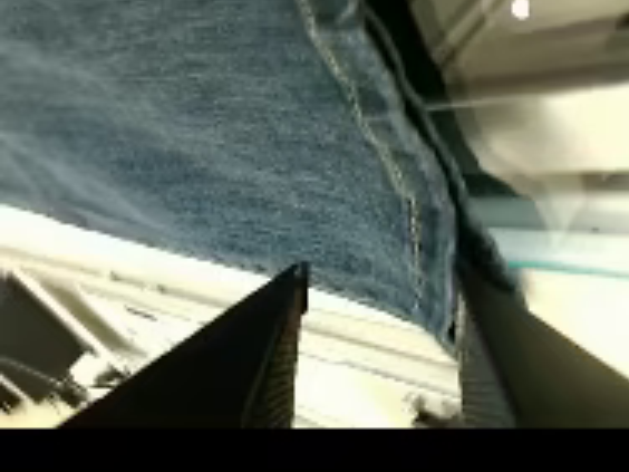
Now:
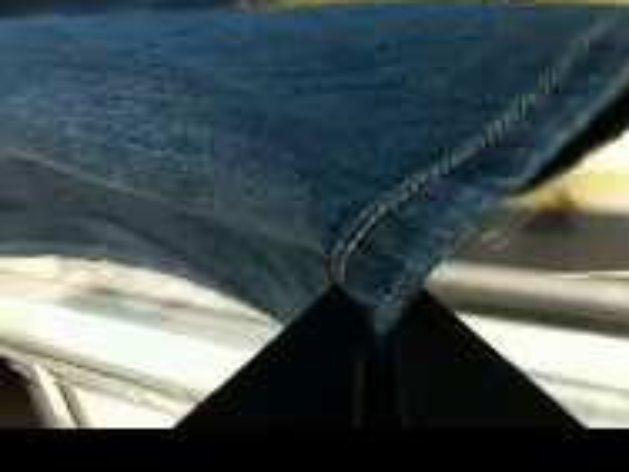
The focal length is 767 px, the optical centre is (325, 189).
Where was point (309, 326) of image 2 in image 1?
on the gripper
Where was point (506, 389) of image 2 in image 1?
on the gripper
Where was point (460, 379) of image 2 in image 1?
on the gripper
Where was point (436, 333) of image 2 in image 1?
on the gripper
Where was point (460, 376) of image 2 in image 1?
on the gripper
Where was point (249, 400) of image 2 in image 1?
on the gripper
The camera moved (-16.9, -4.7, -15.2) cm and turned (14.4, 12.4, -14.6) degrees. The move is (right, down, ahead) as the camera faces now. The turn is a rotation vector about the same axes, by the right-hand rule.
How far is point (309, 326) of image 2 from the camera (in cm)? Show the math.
In image 1: it moves with the camera, so can't triangulate
Depth ≈ 13.8 cm
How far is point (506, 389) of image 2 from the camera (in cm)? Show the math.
In image 1: it moves with the camera, so can't triangulate
Depth ≈ 11.4 cm
